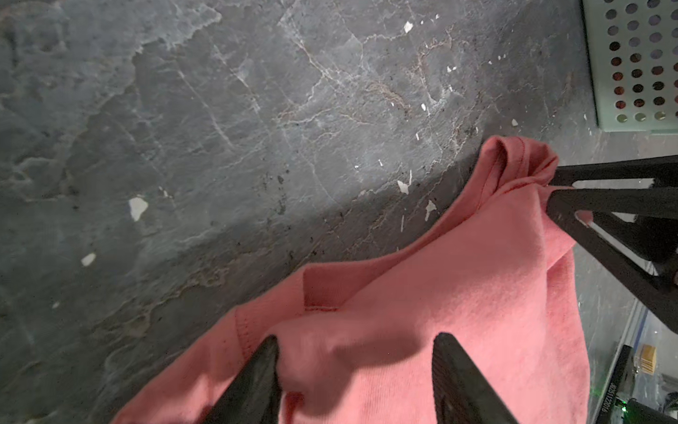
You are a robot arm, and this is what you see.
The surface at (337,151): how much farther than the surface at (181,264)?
approx. 2.9cm
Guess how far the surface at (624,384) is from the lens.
approx. 42.5cm
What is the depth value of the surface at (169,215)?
approx. 10.1cm
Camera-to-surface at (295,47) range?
approx. 11.8cm
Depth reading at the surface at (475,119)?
approx. 19.2cm
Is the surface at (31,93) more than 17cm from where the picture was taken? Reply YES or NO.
NO
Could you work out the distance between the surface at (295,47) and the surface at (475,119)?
approx. 12.7cm
